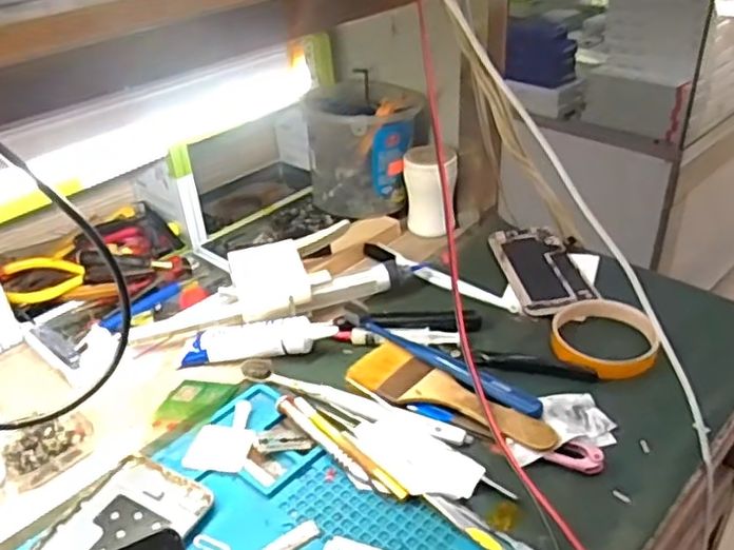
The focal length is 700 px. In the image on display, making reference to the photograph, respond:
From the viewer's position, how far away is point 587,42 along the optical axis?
65.06 inches

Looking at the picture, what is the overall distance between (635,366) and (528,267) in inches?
6.80

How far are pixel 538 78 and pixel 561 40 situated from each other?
0.271 ft

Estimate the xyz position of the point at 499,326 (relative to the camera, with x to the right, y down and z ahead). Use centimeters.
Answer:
(11.3, 4.4, 59.9)

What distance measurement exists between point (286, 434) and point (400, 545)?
0.119 meters

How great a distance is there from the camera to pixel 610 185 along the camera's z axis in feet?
4.349

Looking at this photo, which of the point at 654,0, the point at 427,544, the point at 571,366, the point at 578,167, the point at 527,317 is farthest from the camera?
the point at 578,167

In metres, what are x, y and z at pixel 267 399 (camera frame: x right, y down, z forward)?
(-0.075, 0.094, 0.527)

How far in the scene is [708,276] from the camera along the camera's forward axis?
7.376ft

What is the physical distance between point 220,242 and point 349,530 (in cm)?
39.4

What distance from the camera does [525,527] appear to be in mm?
428

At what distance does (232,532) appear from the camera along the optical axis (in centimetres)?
43.4

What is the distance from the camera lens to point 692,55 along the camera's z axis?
1150 millimetres

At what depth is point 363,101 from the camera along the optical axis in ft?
2.498

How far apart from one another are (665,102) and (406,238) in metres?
0.662

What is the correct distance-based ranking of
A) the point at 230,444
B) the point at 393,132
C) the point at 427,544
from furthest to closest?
the point at 393,132 → the point at 230,444 → the point at 427,544

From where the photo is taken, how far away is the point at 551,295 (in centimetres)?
63.0

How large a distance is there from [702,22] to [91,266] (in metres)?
0.984

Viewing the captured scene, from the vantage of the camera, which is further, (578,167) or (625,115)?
(578,167)

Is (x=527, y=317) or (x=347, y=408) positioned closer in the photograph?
(x=347, y=408)

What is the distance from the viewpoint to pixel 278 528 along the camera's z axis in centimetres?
43.7

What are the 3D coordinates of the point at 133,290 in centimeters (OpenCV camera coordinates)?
(-21.8, 1.4, 65.3)

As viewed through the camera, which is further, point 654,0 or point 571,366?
point 654,0
